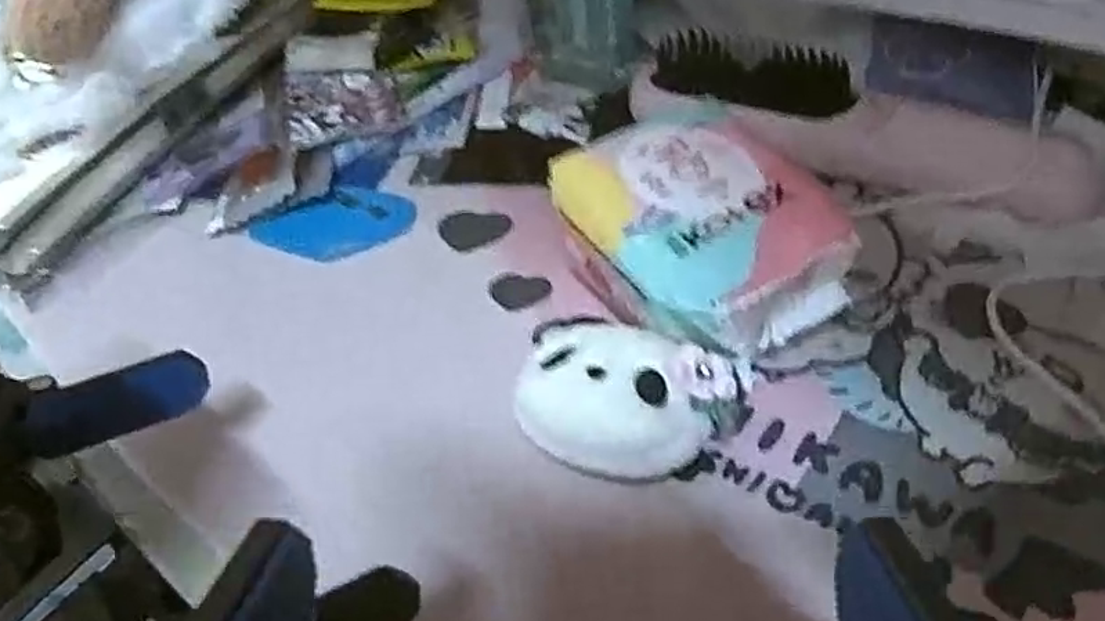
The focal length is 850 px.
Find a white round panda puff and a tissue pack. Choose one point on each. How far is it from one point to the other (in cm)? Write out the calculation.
White round panda puff: at (606, 400), depth ≈ 22.6 cm
Tissue pack: at (714, 244), depth ≈ 23.5 cm
Gap in the image plane ≈ 5.2 cm
Depth gap = 23.5 − 22.6 = 0.9 cm
Total distance = √(gap in the image plane² + depth gap²) = √(5.2² + 0.9²) = 5.3 cm
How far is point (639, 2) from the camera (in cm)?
38.6
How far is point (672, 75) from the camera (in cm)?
33.8
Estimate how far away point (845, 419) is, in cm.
24.6
